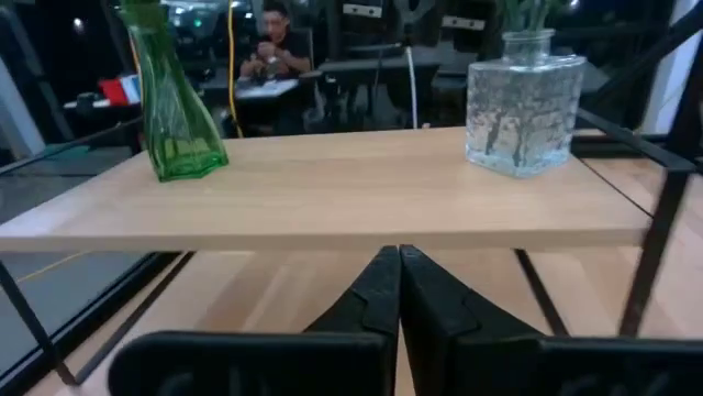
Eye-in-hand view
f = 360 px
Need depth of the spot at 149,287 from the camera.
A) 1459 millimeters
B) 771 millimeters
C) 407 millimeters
C

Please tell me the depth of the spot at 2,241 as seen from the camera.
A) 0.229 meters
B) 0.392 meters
A

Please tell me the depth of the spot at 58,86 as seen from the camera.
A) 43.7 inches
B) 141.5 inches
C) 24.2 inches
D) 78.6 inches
B

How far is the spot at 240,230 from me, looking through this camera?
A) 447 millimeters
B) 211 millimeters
B

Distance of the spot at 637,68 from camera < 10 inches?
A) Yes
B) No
B

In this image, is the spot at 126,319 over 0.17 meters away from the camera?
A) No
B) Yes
B

